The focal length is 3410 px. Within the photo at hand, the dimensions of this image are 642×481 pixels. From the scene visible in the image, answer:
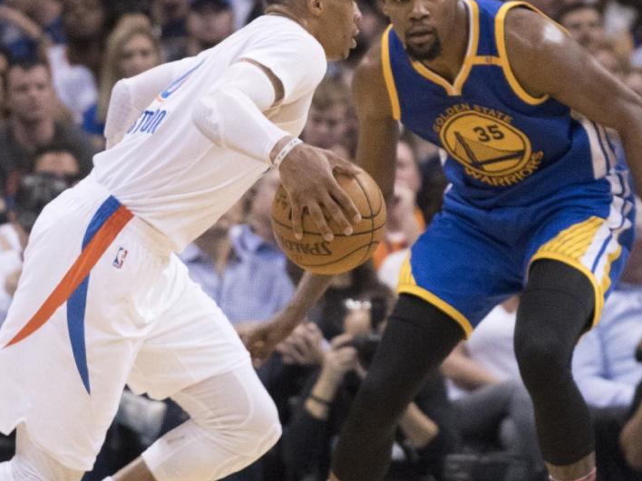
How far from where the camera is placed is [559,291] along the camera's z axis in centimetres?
1059

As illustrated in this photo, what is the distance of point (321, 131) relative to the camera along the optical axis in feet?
58.7

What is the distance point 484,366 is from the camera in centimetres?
1576

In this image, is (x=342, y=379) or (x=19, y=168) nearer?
(x=342, y=379)

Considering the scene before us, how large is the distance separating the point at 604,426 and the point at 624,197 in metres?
3.36

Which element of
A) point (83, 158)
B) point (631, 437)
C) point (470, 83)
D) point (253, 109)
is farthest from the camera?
point (83, 158)

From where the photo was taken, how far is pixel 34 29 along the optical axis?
67.5ft

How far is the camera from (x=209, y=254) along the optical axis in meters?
16.2

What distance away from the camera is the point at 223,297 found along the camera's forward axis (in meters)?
15.9

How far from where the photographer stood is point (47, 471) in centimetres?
1002

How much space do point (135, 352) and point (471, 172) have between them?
1.77 meters

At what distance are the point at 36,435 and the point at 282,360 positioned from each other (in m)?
5.23

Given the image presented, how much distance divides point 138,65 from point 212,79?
8.64 meters

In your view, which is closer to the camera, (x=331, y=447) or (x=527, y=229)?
(x=527, y=229)

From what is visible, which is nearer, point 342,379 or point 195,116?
point 195,116

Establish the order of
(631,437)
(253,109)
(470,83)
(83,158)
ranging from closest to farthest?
(253,109) → (470,83) → (631,437) → (83,158)

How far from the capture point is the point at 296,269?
15.8 meters

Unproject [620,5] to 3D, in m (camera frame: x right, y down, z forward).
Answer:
(2.02, -1.58, 22.96)

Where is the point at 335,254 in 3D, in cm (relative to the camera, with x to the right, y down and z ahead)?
(4, 4, 973)

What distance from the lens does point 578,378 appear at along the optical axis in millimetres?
15441

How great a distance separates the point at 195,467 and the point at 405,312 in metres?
1.09

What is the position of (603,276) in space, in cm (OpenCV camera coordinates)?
(90, 12, 1088)

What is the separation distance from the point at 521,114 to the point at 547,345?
103 cm
